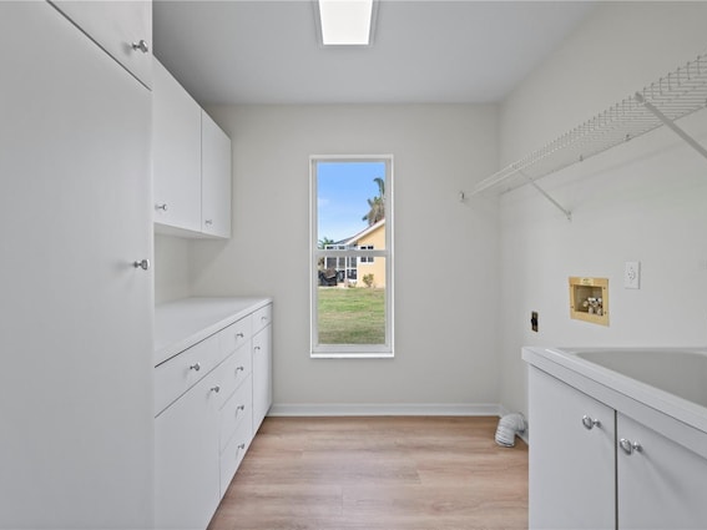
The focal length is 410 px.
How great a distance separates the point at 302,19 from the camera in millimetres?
2077

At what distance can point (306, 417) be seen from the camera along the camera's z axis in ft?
10.2

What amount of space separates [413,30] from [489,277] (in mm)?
1837

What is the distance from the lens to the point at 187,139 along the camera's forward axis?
220cm

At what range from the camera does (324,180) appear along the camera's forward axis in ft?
10.7

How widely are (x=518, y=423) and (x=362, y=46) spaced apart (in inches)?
98.4

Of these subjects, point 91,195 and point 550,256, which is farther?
point 550,256

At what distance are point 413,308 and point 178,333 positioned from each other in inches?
80.7

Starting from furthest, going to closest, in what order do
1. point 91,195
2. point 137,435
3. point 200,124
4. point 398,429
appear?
point 398,429 → point 200,124 → point 137,435 → point 91,195

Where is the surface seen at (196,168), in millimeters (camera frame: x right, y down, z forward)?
(-902, -551, 2341)

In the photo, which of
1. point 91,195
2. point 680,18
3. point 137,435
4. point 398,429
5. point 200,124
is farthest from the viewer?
point 398,429

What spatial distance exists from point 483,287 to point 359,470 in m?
1.65

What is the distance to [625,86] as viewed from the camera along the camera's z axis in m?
1.82

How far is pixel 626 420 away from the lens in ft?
3.08

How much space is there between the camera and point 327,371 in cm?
318

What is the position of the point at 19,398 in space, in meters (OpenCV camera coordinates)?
(-0.55, 0.22, 0.67)

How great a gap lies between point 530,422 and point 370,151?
7.60 feet

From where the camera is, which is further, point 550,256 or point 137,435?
point 550,256

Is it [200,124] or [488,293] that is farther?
[488,293]

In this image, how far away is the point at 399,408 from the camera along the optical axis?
317 centimetres

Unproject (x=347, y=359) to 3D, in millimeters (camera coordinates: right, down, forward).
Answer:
(-49, 734, 3187)

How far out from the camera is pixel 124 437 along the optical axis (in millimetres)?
981

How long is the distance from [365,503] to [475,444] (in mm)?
979
